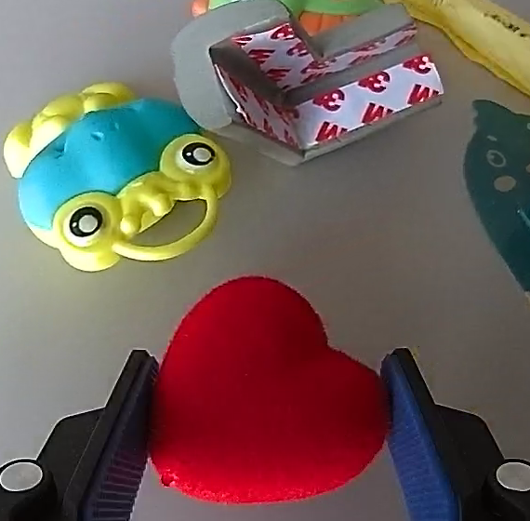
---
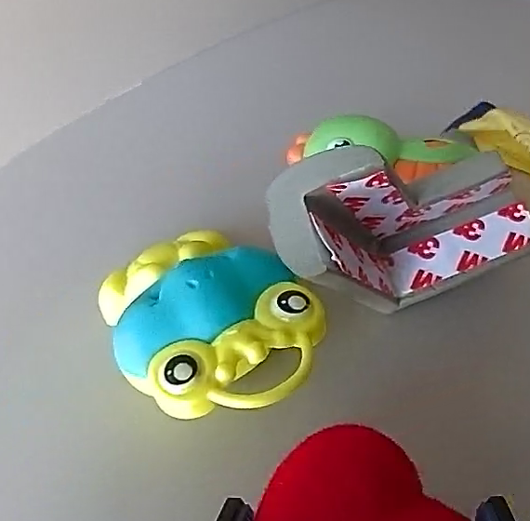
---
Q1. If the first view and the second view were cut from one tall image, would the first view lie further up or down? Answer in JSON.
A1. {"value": "down"}

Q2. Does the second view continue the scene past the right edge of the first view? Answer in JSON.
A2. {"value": "no"}

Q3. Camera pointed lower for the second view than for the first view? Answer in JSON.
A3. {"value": "no"}

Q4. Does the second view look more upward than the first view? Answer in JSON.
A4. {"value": "yes"}

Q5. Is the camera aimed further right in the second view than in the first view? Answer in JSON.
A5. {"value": "no"}

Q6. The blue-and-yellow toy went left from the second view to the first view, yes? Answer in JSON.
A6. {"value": "yes"}

